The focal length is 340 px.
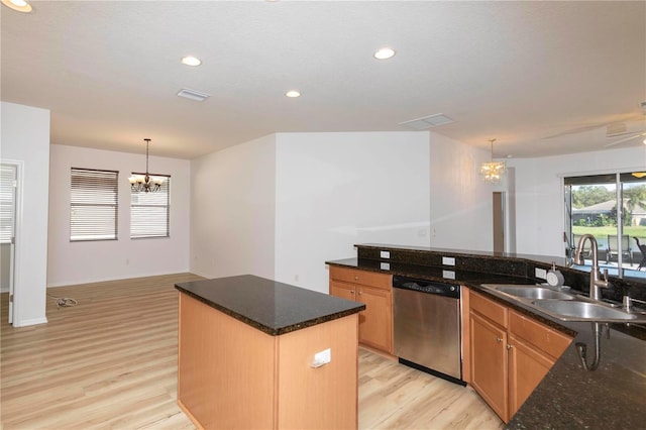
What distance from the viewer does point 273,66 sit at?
3.00 metres

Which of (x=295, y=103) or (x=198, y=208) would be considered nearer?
(x=295, y=103)

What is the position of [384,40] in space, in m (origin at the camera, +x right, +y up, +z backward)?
(0.46, 1.32, -2.56)

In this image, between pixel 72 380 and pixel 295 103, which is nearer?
pixel 72 380

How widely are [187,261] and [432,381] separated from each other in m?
6.90

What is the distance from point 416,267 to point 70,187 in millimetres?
6915

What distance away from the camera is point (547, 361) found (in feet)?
5.95

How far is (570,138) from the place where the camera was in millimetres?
5969

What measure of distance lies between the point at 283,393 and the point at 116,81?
338cm

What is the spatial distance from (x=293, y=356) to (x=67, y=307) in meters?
5.17

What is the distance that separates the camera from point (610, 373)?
1.15 m

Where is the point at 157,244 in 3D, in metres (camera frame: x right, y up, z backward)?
(-3.84, -0.69, -7.83)

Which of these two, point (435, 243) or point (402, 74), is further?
point (435, 243)

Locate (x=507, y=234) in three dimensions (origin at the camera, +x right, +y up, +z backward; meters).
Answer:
(4.49, -0.48, -8.20)

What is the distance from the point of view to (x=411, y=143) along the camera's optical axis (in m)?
5.40

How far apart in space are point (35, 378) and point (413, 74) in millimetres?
4323

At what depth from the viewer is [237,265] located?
251 inches

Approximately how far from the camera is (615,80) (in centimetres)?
333

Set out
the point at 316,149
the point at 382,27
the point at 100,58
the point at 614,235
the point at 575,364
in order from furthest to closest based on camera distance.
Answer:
1. the point at 614,235
2. the point at 316,149
3. the point at 100,58
4. the point at 382,27
5. the point at 575,364

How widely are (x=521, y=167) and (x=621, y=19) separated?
21.2 ft

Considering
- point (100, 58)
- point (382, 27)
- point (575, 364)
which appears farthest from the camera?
point (100, 58)

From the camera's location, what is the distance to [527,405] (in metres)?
0.96

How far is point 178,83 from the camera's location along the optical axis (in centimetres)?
340
